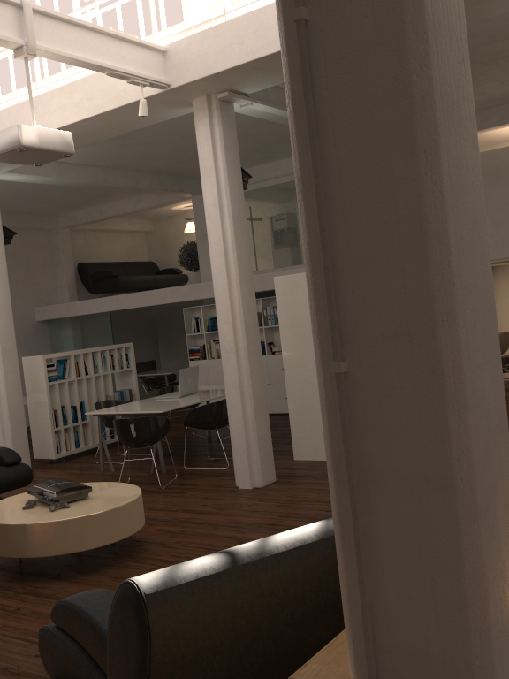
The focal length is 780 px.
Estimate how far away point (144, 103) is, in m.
8.97
